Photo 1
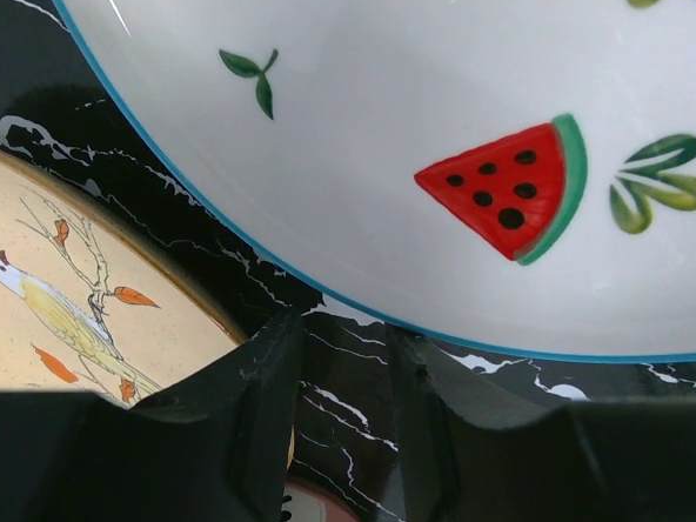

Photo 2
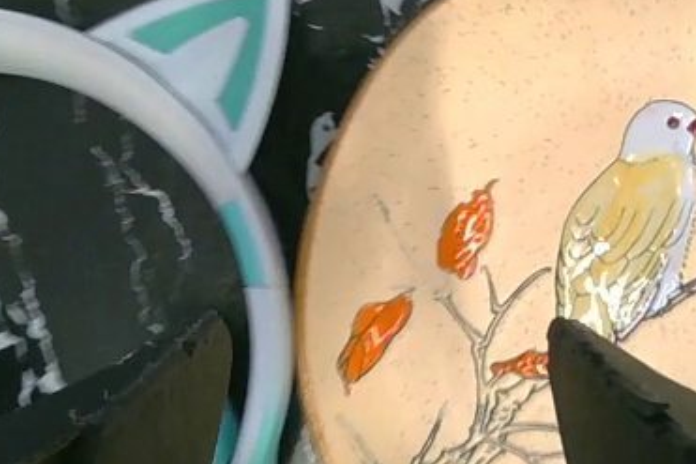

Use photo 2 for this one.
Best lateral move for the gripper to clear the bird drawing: left.
